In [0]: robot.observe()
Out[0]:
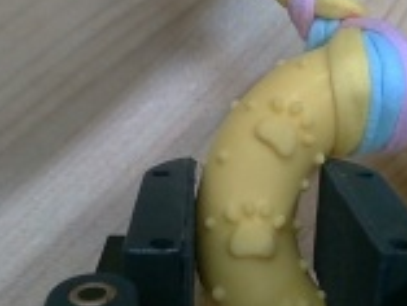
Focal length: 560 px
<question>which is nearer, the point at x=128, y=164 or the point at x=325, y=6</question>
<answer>point at x=325, y=6</answer>
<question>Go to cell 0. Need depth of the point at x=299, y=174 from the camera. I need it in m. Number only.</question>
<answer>0.090</answer>
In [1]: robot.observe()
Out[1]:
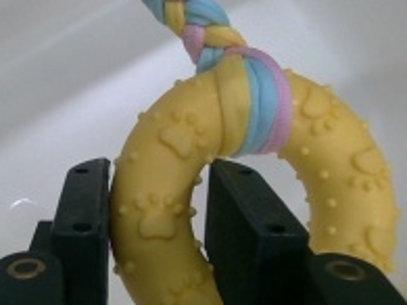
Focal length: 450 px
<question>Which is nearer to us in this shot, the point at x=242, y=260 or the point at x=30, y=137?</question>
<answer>point at x=242, y=260</answer>
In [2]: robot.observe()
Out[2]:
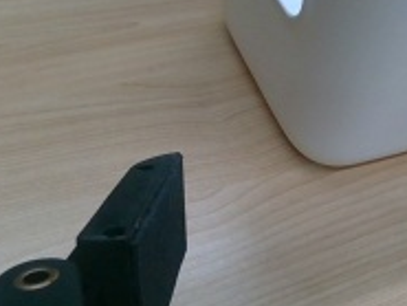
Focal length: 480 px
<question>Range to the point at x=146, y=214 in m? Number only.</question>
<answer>0.080</answer>
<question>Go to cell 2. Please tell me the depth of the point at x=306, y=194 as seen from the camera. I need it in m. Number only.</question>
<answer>0.275</answer>
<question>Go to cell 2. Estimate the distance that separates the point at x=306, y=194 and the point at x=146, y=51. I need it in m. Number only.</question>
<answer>0.151</answer>
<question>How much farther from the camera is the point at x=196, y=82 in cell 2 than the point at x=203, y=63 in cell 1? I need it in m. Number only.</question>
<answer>0.224</answer>
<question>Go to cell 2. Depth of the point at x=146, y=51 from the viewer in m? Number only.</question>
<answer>0.337</answer>
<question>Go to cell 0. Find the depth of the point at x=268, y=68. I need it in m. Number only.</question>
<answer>0.136</answer>
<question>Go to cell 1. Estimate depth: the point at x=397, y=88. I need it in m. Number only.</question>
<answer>0.260</answer>
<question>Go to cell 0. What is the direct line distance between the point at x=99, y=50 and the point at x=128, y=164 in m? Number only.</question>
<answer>0.029</answer>
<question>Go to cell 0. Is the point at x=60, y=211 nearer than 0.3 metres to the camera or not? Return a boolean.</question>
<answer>true</answer>
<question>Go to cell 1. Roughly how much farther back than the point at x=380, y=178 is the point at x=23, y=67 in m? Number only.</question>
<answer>0.130</answer>
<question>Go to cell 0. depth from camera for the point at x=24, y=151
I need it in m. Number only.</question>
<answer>0.127</answer>
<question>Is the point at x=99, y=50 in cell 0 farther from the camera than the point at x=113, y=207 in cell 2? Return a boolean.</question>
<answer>true</answer>
